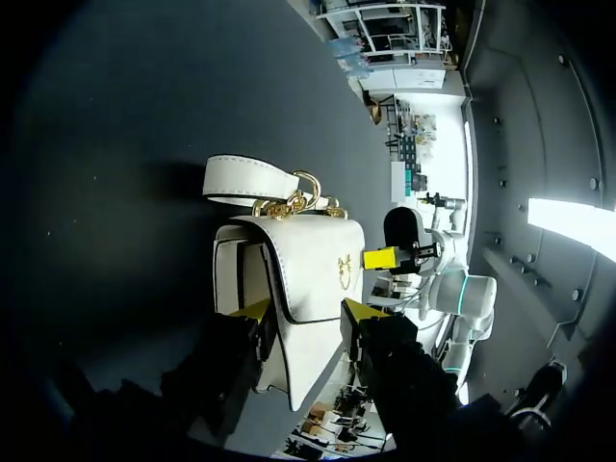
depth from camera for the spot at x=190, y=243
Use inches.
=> 4.3 in
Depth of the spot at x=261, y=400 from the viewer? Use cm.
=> 17.2 cm
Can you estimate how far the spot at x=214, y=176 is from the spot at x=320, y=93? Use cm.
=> 24.1 cm
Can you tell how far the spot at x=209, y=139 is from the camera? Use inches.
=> 4.4 in
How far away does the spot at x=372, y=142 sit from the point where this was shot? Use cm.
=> 61.3 cm
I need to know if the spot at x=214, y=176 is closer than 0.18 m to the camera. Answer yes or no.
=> yes
